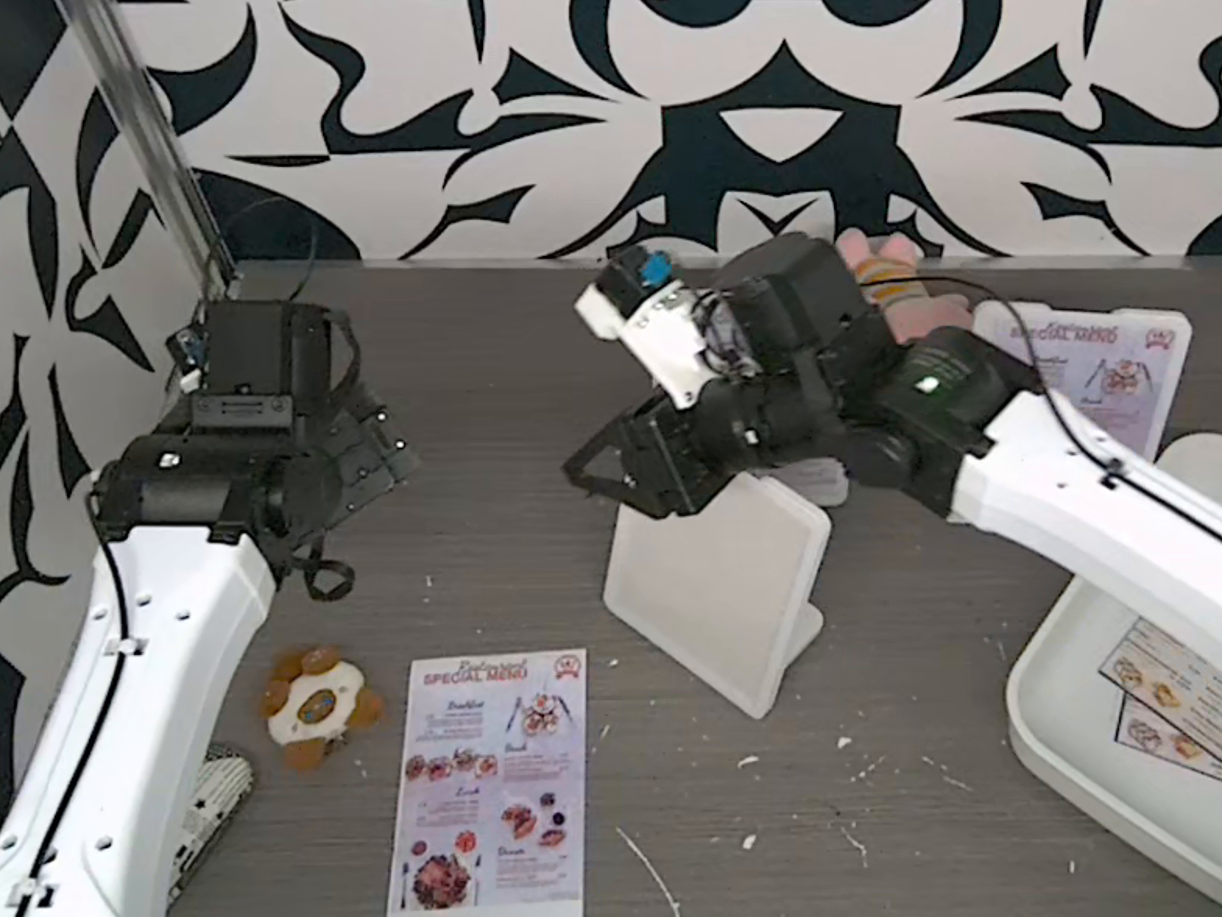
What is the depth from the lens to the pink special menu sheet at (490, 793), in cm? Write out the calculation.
Real span: about 14.3 cm
Edge pixels: (395, 793), (585, 793)
Span in pixels = 585 - 395 = 190 px
Focal length: about 1180 px
Depth = focal length * real span / span in pixels = 1180 * 14.3 / 190 = 88.8 cm
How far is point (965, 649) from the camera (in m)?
0.961
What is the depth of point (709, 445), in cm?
66.4
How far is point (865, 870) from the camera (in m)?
0.851
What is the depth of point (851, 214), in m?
1.237
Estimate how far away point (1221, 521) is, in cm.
51.3
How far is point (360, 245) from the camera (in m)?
1.261
